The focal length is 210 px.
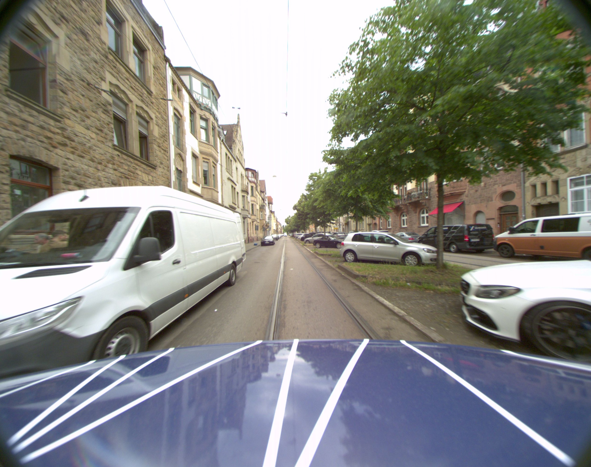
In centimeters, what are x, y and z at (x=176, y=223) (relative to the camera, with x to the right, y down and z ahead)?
(-219, -23, 379)

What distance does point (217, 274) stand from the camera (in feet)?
17.3

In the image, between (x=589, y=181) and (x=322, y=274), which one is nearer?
(x=322, y=274)

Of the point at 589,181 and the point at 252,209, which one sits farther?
the point at 252,209

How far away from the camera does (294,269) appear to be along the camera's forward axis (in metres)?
9.63

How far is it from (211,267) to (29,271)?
2778 mm

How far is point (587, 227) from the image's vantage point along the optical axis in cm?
759

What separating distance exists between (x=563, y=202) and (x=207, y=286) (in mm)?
18207

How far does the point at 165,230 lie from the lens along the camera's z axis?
11.3ft

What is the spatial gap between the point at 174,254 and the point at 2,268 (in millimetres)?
1701

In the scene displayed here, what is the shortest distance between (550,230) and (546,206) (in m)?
5.67

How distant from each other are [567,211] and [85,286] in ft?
63.0

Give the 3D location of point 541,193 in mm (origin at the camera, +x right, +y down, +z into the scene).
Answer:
(14682, -2553, 12464)

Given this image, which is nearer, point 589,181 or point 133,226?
point 133,226

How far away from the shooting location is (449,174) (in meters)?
5.00

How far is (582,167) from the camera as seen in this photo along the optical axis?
10.6m

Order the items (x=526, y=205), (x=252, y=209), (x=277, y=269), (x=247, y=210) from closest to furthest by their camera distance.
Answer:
1. (x=277, y=269)
2. (x=526, y=205)
3. (x=247, y=210)
4. (x=252, y=209)

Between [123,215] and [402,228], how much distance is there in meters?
29.5

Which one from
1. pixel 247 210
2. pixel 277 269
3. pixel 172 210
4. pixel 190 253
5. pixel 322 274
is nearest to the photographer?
pixel 172 210

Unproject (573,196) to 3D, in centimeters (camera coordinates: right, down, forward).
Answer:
(1517, -216, 1136)

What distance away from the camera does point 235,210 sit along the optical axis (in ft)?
90.6

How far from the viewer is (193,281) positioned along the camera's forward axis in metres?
4.06

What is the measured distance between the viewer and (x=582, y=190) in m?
10.7
